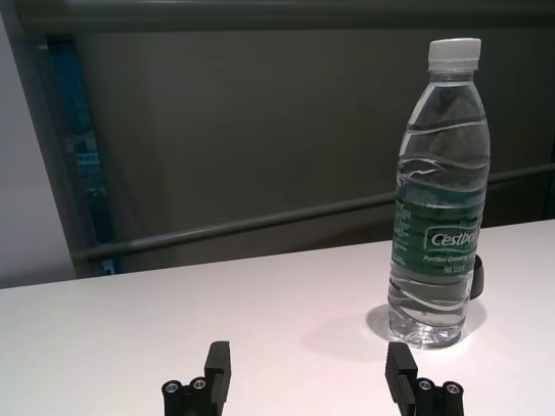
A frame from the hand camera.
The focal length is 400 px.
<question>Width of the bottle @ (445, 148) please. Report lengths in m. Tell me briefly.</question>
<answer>Measured across, the bottle @ (445, 148) comes to 0.060m.</answer>
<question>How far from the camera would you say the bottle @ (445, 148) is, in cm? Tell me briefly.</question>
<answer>The bottle @ (445, 148) sits 26.3cm from the camera.</answer>
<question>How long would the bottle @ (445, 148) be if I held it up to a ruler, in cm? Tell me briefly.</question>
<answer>The length of the bottle @ (445, 148) is about 22.1cm.</answer>
